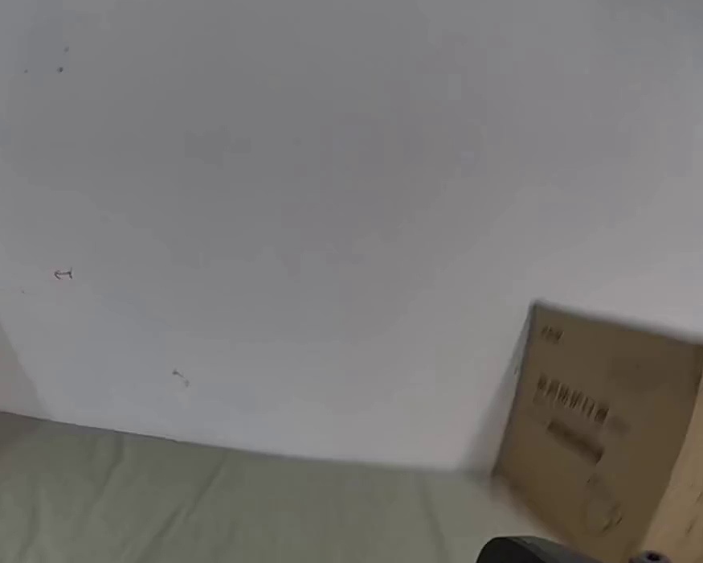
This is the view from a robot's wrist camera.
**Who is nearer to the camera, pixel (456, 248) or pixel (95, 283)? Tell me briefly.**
Pixel (95, 283) is the nearer one.

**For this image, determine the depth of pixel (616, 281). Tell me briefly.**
Looks like 1.338 m.

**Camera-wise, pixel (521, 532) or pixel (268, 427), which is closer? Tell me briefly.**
Pixel (521, 532).

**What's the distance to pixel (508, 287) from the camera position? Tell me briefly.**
Its depth is about 1.243 m.

